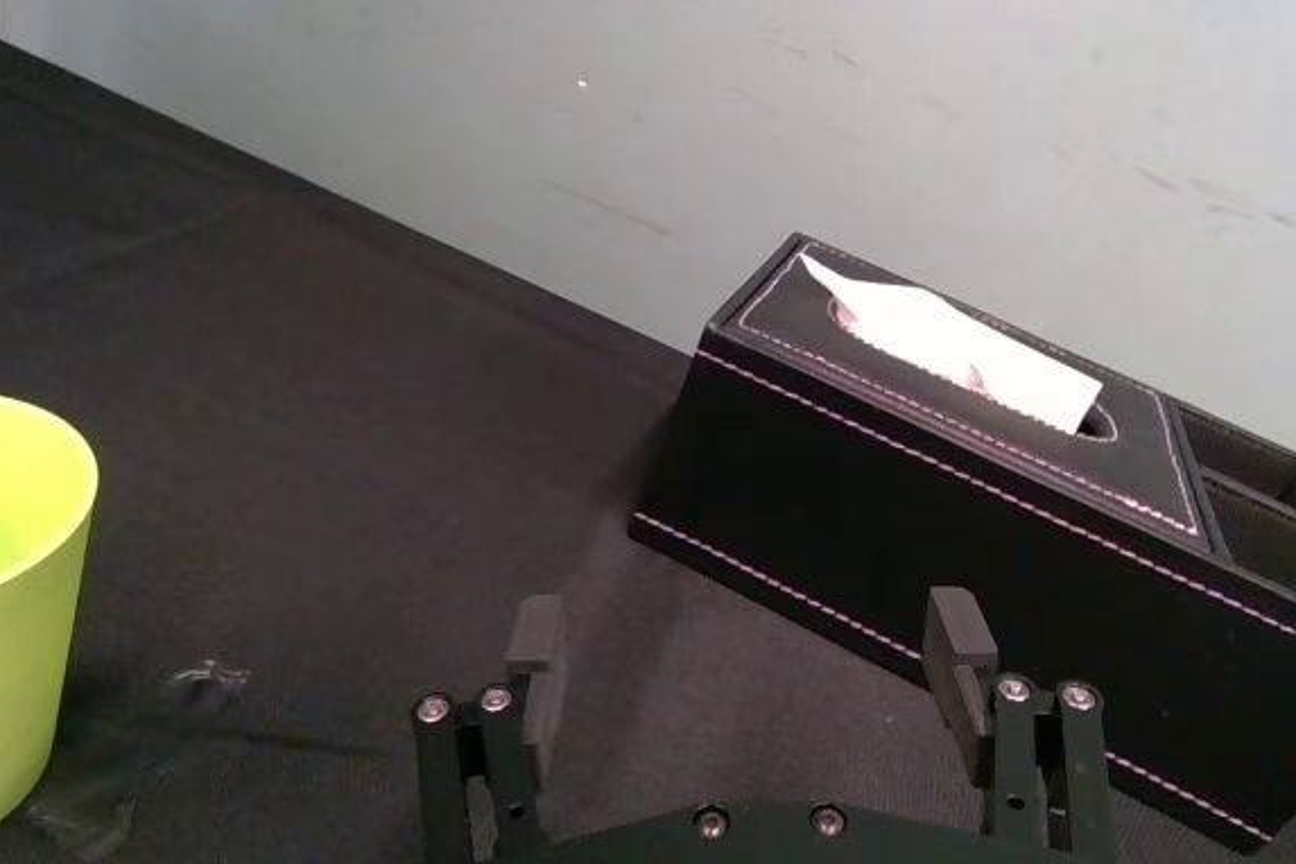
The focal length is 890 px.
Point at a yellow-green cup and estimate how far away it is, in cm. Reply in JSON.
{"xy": [3, 595], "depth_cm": 15.5}
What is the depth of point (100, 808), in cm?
20.2
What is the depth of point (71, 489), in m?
0.18
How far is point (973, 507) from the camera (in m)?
0.29
